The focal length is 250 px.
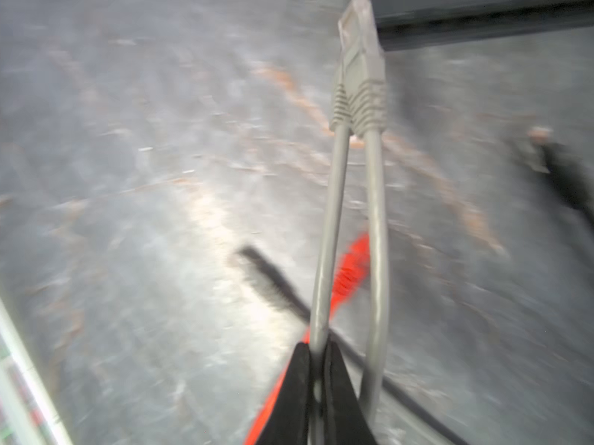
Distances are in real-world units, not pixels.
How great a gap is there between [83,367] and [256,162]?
0.180m

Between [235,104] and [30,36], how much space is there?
0.160m

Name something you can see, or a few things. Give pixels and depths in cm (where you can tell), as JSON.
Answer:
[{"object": "tabletop", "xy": [108, 193], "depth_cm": 17.8}, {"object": "plug", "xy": [361, 58]}, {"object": "switch", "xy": [513, 15], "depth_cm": 12.2}]

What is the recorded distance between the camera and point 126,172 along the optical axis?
174 mm

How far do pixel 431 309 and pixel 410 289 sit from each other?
1.5cm

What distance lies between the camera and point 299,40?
0.487ft

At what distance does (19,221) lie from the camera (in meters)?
0.192

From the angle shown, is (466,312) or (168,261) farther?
(168,261)

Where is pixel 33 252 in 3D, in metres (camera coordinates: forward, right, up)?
(0.191, -0.185, -0.020)

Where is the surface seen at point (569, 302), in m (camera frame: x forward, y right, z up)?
(0.126, 0.147, -0.040)

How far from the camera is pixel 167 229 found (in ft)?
0.557

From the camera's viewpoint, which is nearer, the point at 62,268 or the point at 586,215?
the point at 586,215

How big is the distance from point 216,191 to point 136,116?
0.242 feet

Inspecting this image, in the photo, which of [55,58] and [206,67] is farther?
[55,58]

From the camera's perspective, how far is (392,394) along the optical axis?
145mm

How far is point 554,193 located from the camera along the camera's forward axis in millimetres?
125

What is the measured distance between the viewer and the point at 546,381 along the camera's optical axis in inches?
5.11

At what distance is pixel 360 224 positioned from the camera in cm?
14.5
